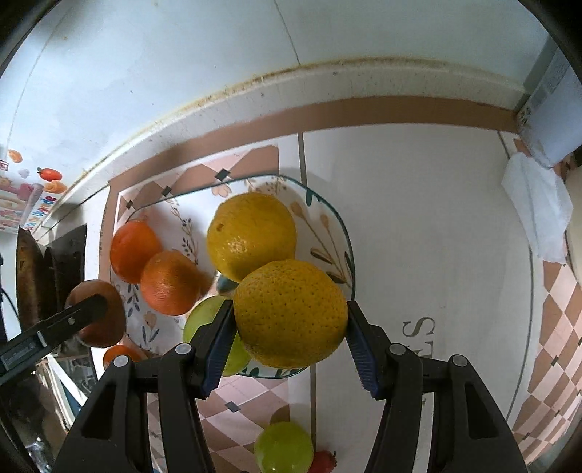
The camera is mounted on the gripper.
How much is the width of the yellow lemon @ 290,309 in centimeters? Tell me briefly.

Probably around 5.1 centimetres.

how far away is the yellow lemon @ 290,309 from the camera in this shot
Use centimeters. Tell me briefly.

It's 8.9 centimetres away.

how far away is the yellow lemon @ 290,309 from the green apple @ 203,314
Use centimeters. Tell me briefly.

I'd say 8.0 centimetres.

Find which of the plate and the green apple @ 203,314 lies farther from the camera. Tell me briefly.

The plate is farther.

